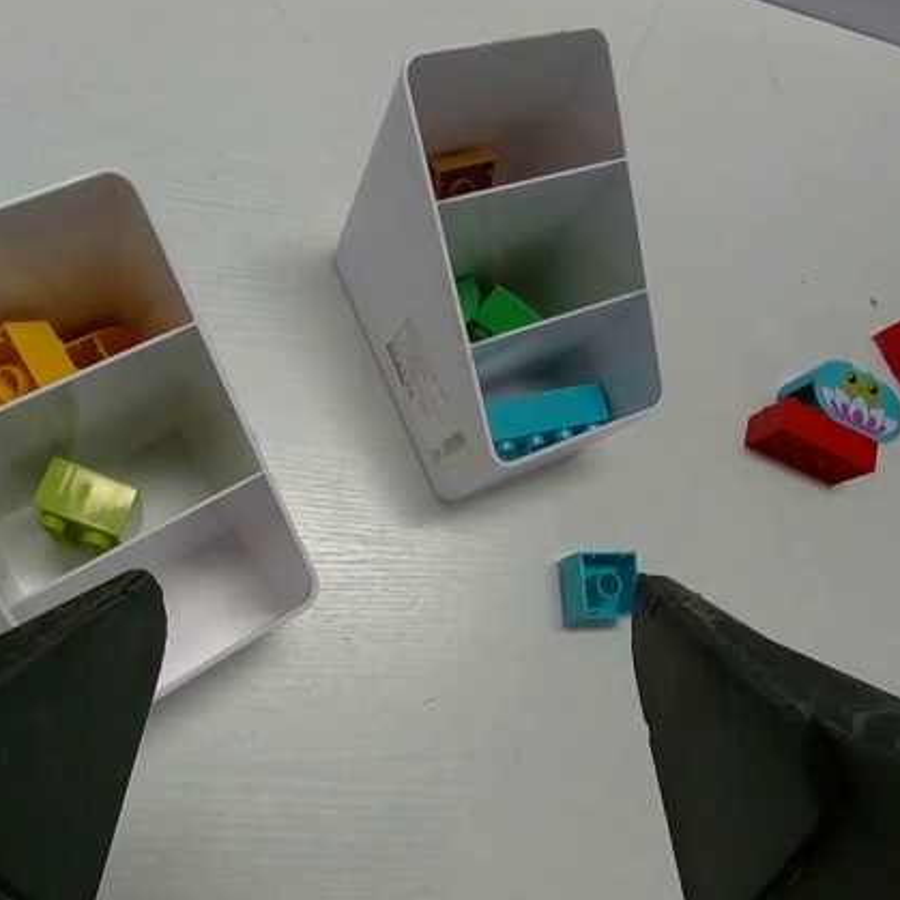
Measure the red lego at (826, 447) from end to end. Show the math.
Physical size ≈ 7.0 cm
Edges: (754, 415), (874, 469)
Size in the image = √((874 - 754)² + (469 - 415)²) = 132 px
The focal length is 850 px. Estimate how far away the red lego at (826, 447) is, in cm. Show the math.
Distance from the camera = focal length × physical size / size in the image = 850 × 7.0 / 132 = 45.1 cm
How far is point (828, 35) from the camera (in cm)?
58.5
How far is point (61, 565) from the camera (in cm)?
34.7
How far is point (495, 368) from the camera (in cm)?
38.2
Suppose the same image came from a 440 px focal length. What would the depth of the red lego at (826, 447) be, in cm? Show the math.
Distance from the camera = focal length × physical size / size in the image = 440 × 7.0 / 132 = 23.3 cm
